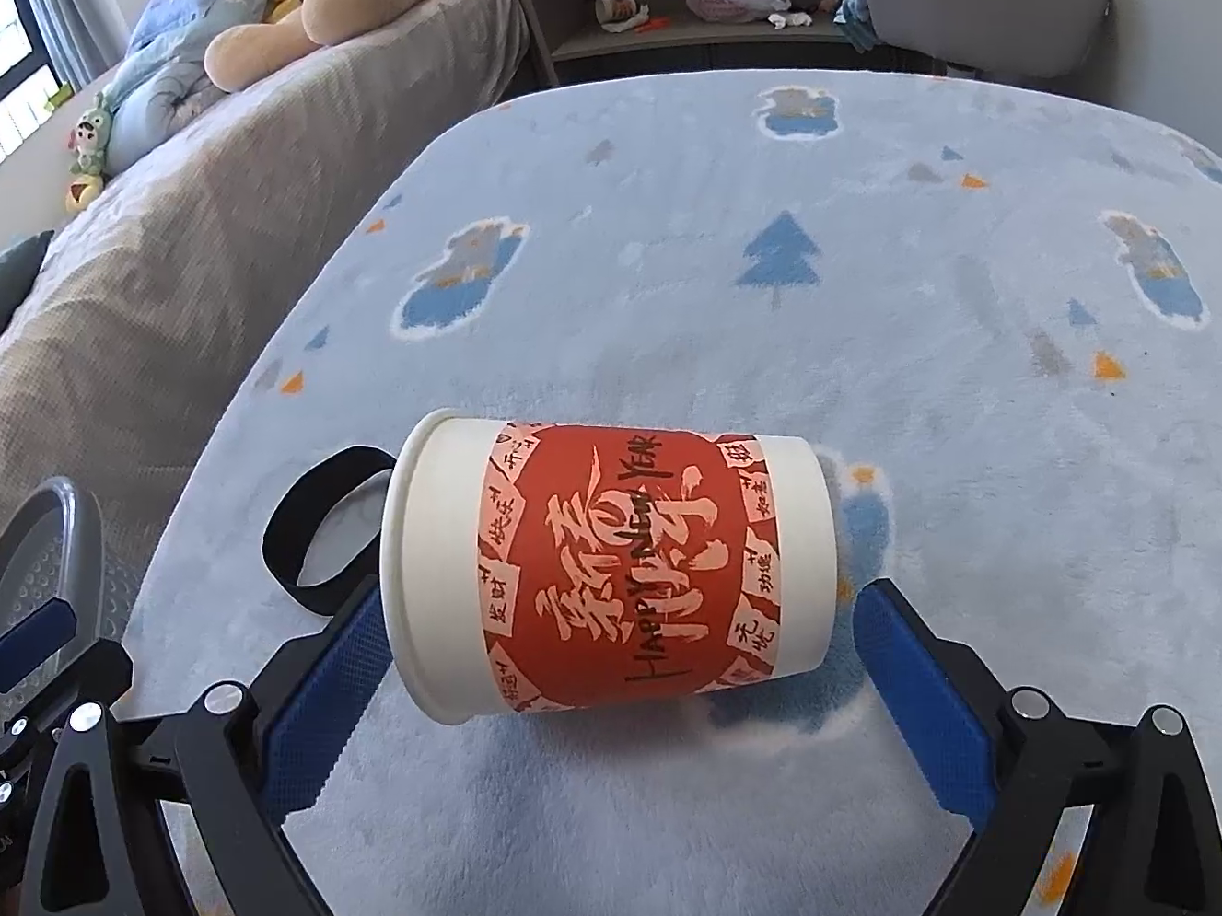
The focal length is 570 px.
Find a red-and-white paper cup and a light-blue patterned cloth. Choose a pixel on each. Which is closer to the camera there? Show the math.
Red-and-white paper cup: pixel (553, 565), depth ~ 9.3 cm
Light-blue patterned cloth: pixel (1070, 375), depth ~ 15.8 cm
Depths: 9.3 < 15.8
Closer: red-and-white paper cup
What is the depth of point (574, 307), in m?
0.23
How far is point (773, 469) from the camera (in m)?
0.10
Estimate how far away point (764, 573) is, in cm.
9.4
